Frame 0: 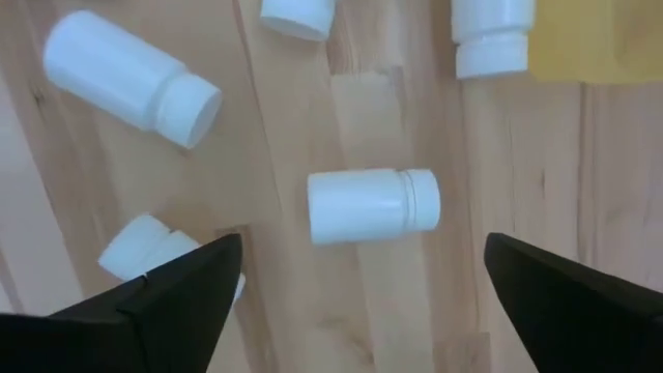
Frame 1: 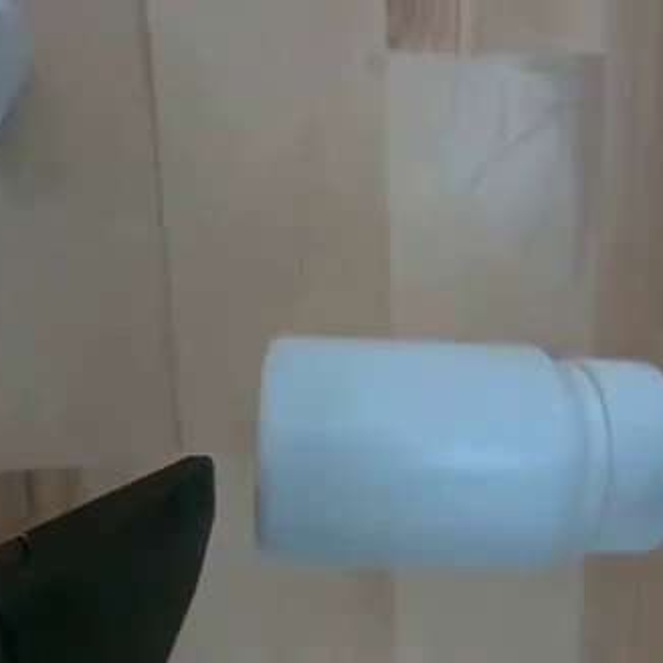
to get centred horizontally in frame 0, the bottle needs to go right.
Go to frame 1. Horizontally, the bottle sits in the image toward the right.
